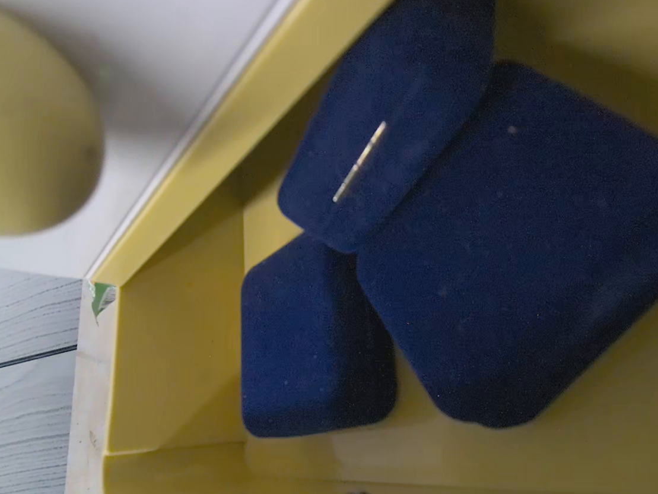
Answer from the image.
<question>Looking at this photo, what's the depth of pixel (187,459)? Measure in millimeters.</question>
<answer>About 149 millimeters.</answer>
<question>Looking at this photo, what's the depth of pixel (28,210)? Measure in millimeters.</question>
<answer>About 63 millimeters.</answer>
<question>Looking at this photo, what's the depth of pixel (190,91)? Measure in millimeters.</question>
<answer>About 77 millimeters.</answer>
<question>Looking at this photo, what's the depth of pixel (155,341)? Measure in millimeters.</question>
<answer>About 157 millimeters.</answer>
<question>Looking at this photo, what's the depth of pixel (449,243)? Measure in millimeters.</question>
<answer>About 81 millimeters.</answer>
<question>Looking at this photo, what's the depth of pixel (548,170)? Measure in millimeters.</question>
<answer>About 71 millimeters.</answer>
